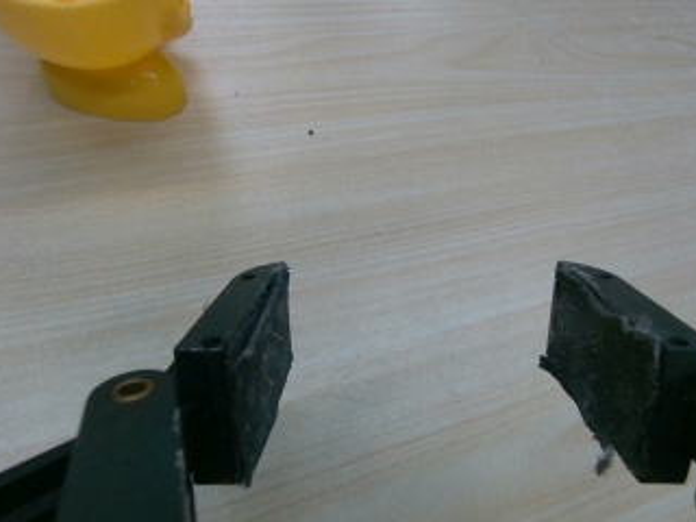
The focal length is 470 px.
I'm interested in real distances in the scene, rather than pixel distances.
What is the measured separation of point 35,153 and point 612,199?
0.739ft

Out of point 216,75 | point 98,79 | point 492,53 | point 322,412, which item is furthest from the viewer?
point 492,53

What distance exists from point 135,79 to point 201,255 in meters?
0.073

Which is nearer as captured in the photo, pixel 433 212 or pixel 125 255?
pixel 125 255

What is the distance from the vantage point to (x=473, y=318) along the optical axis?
156 millimetres

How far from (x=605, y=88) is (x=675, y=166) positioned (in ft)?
0.197

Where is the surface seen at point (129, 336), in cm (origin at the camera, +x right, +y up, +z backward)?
(-6.2, -2.1, -13.9)

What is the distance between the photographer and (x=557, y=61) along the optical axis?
0.255 m

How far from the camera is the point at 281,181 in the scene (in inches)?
7.03

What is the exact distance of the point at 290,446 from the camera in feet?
0.417

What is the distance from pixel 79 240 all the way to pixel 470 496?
0.140 metres

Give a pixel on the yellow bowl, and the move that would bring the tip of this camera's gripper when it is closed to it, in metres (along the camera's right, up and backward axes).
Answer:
[85, 44], offset (-0.097, 0.073, -0.035)

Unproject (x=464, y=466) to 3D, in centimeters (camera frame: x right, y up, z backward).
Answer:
(3.3, -5.7, -12.9)

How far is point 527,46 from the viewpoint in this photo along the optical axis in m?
0.259

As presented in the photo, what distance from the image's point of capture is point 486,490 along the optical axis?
126mm

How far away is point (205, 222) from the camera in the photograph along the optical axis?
0.537 ft

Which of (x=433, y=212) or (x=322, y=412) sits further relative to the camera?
(x=433, y=212)

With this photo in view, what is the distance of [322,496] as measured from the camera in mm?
121
